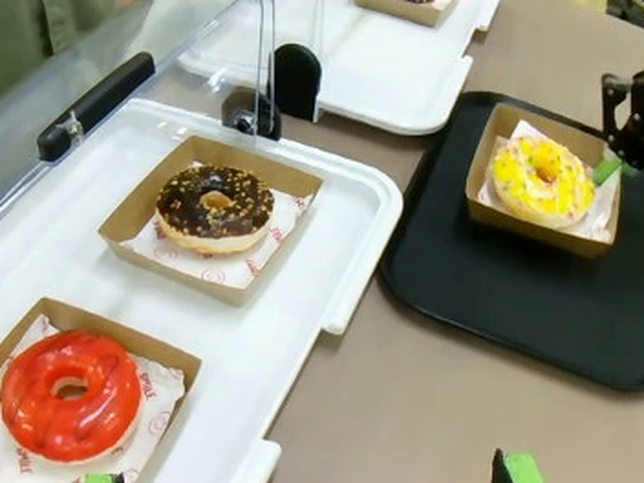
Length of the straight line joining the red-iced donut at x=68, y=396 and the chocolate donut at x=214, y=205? 19.8 centimetres
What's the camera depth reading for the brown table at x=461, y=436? 43.6 centimetres
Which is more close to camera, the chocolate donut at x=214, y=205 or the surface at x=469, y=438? the surface at x=469, y=438
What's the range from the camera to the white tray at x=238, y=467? 38.2 centimetres
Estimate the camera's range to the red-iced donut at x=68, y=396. 39.0 centimetres
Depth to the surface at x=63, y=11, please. 60.7 centimetres
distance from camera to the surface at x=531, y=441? 43.8 centimetres
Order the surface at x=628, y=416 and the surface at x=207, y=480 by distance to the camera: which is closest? the surface at x=207, y=480
